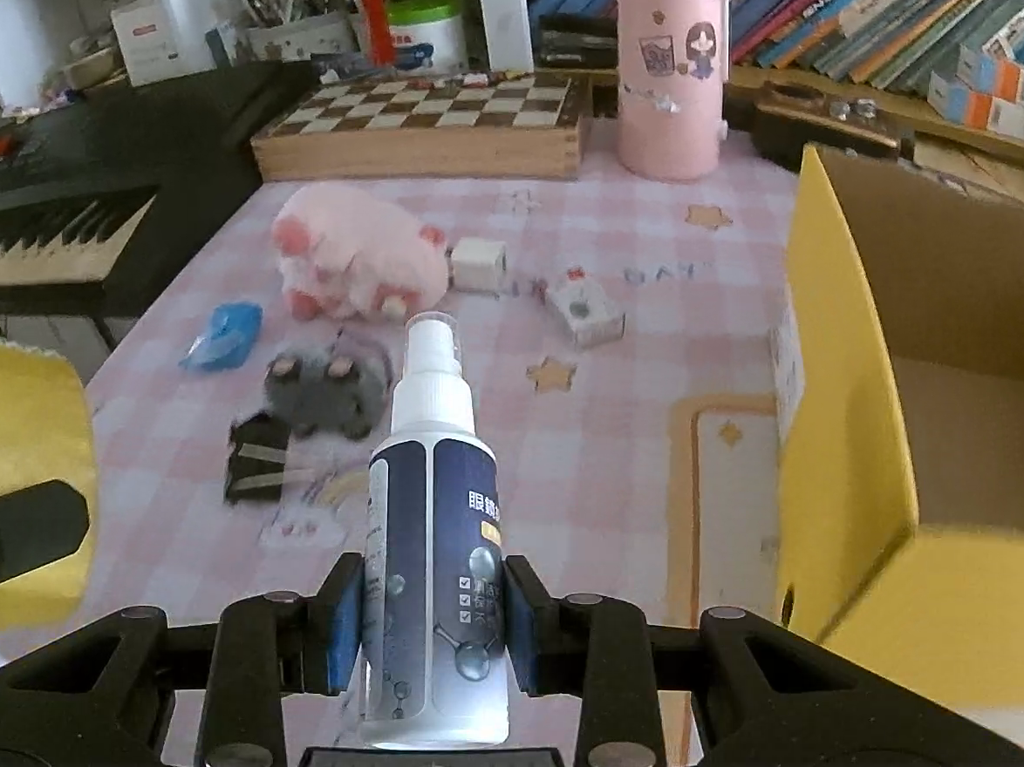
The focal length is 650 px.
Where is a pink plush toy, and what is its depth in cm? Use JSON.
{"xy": [353, 254], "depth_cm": 34.7}
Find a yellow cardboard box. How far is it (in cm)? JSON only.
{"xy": [964, 369], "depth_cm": 28.7}
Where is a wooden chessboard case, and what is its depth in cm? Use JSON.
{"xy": [460, 125], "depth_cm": 47.2}
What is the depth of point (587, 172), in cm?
48.3
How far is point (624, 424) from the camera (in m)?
0.305
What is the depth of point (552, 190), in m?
0.467
